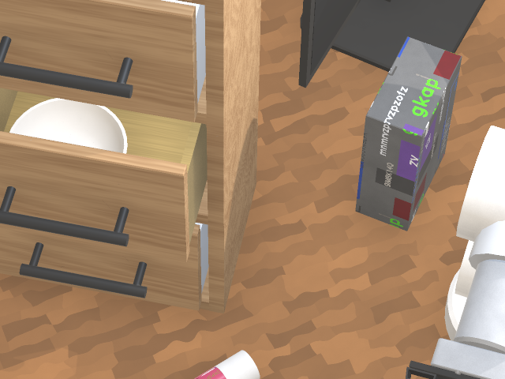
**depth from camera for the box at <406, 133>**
around 1.73 m

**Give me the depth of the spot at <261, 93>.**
around 1.96 m

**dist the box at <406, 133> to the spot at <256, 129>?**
around 0.16 m

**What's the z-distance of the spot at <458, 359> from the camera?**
around 1.53 m

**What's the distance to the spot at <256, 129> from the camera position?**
around 1.80 m

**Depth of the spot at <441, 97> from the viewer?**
around 1.75 m

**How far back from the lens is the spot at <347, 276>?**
around 1.83 m

